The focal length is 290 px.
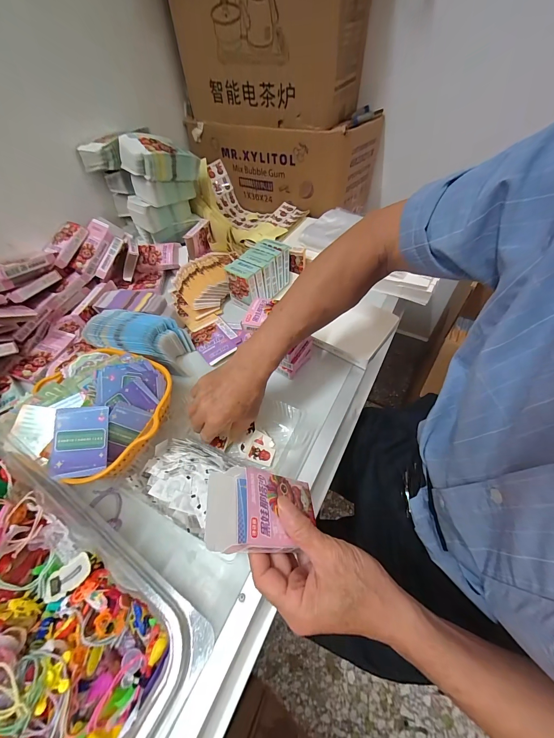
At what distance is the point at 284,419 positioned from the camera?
1.547ft

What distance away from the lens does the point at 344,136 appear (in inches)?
29.41

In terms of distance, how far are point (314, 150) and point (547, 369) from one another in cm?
83.1

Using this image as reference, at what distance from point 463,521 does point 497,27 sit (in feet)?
4.047

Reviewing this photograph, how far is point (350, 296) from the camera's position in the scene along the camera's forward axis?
376 millimetres

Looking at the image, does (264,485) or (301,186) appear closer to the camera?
(264,485)

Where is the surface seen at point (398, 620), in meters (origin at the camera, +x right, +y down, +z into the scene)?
(0.096, 0.199, 0.229)

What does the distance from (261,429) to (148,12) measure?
3.367 feet

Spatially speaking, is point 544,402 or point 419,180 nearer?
point 544,402

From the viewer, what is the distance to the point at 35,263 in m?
0.605

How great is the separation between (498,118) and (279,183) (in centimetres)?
84.6

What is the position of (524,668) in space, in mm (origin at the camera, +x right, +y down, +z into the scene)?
(193, 235, 225)

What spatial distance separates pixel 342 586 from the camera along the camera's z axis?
9.31 inches

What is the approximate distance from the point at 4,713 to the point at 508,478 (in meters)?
0.456

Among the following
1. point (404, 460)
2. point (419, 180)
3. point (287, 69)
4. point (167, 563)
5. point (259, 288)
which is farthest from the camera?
point (419, 180)

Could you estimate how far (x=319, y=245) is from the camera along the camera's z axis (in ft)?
2.421

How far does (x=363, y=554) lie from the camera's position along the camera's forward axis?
25.6cm

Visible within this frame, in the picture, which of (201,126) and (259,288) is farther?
(201,126)

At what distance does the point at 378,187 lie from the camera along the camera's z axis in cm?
103.6

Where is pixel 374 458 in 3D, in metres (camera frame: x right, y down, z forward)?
(0.177, 0.164, 0.524)

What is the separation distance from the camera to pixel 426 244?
28.2cm

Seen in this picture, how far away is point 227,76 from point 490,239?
966 millimetres

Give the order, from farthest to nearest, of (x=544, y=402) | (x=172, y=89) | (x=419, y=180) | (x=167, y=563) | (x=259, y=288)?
(x=419, y=180) → (x=172, y=89) → (x=259, y=288) → (x=167, y=563) → (x=544, y=402)
